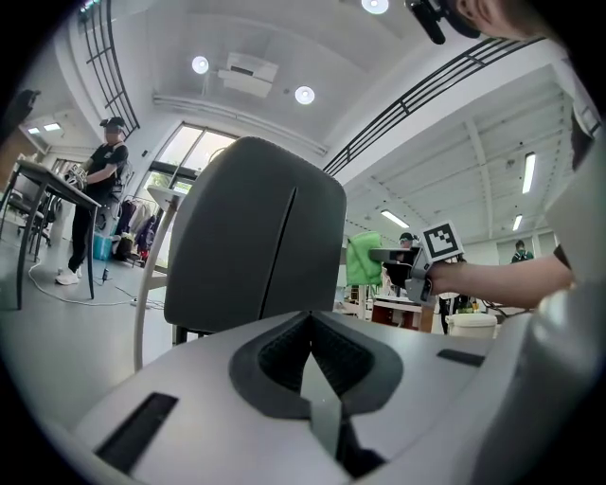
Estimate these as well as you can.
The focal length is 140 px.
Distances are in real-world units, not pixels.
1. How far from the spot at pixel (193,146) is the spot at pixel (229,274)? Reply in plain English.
Between the spot at pixel (229,274) and the spot at pixel (193,146), the distance is 210.7 in.
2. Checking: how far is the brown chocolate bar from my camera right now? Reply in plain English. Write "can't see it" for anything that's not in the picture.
can't see it
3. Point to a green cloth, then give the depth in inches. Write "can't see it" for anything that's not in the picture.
(364,260), 13.3 in
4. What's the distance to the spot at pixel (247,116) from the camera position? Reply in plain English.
In this image, the depth of the spot at pixel (247,116) is roughly 133.2 in.
